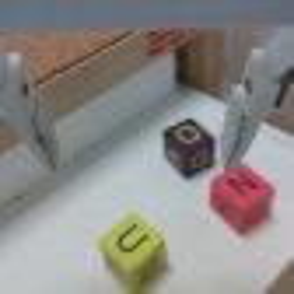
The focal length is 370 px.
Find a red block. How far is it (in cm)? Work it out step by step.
Location: (236, 194)
Endpoints: (223, 216), (260, 179)
Size in the image = √((260 − 223)² + (216 − 179)²) = 52 px
Real size ≈ 4.0 cm
Depth = focal length × real size ÷ size in the image = 370 × 4.0 ÷ 52 = 28.5 cm
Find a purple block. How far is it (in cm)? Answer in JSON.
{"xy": [187, 145], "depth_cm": 31.6}
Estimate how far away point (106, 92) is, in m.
0.358
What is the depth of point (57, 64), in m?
0.285
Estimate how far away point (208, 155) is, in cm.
33.0
